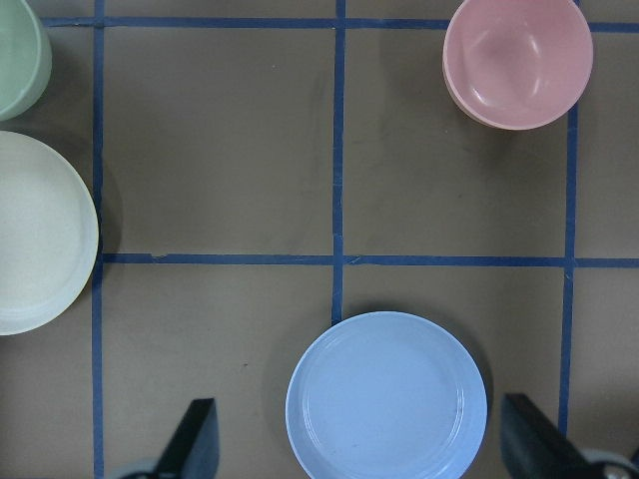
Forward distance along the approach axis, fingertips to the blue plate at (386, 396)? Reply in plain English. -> To be level with the blue plate at (386, 396), the gripper must still advance 0.306m.
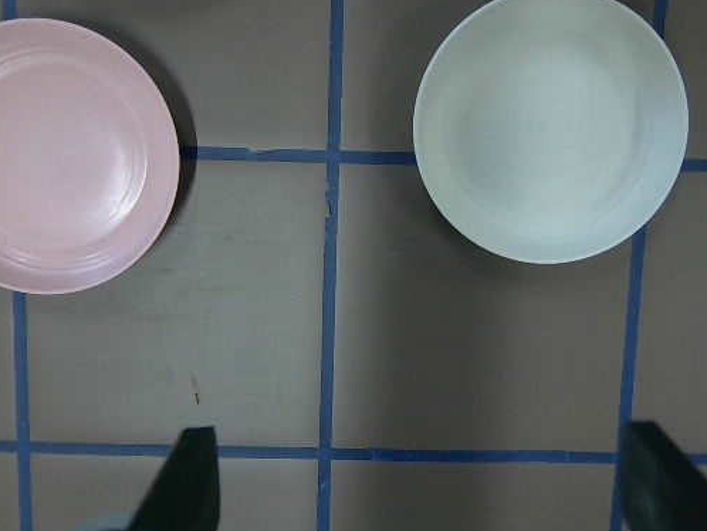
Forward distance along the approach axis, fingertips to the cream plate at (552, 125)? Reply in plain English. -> To be level with the cream plate at (552, 125), the gripper must still advance 0.351m.
